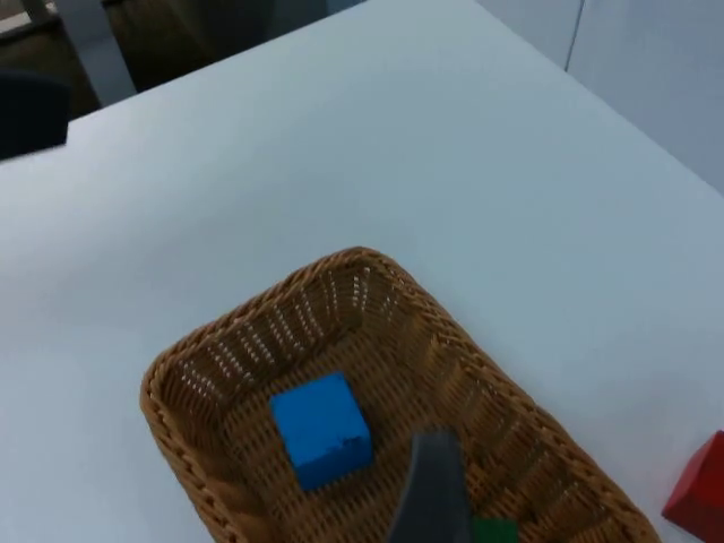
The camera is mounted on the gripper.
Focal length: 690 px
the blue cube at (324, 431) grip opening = 4.9 cm.
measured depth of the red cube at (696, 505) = 40.9 cm.
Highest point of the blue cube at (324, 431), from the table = 6.1 cm.
